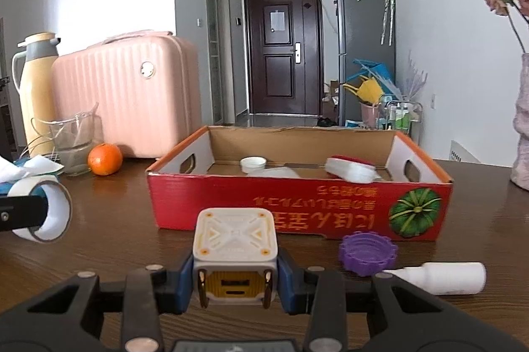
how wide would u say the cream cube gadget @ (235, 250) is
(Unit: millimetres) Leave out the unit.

34

